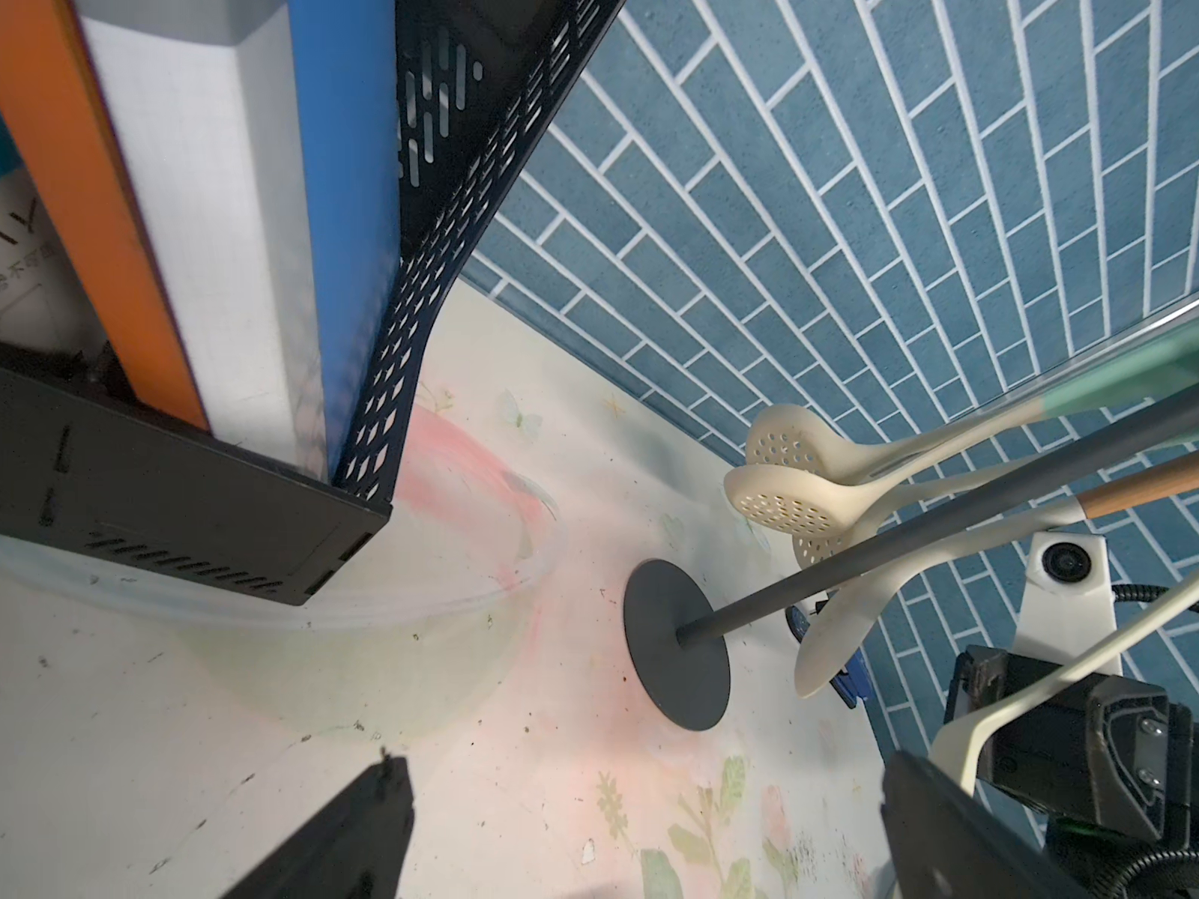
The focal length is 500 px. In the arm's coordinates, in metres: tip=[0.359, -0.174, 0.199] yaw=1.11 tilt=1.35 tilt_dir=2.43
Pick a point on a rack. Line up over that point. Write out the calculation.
Rack: at (70, 470)
Where the gripper would land: (264, 880)
Gap right in the image ≈ -0.114 m
Gap up in the image ≈ 0.079 m
Image right, in the arm's axes = (cos(yaw), sin(yaw)) = (cos(1.11), sin(1.11)) = (0.445, 0.896)
Image up, in the arm's axes = (-sin(yaw), cos(yaw)) = (-0.896, 0.445)
Move = gap right × image right + gap up × image up = -0.114 × (0.445, 0.896) + 0.079 × (-0.896, 0.445) = (-0.122, -0.067) m
Goal = tip + move = (0.359, -0.174) + (-0.122, -0.067) = (0.237, -0.241) m
Length of the move = √((-0.122)² + (-0.067)²) = 0.139 m
Lined up before moving (within 0.02 m)? 0.139 ≥ 0.02, so no
